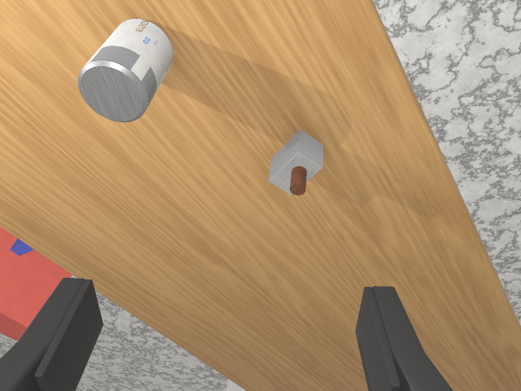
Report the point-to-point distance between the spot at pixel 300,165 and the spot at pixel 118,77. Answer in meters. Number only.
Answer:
0.249
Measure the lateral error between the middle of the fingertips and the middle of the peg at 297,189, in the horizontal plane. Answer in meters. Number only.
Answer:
0.244
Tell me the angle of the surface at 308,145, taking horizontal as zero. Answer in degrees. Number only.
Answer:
90
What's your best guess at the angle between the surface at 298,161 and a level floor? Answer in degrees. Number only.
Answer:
1
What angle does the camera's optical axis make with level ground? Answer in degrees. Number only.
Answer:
44
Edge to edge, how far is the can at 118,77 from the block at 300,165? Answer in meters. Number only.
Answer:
0.186
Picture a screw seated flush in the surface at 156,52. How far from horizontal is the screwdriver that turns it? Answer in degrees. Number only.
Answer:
0
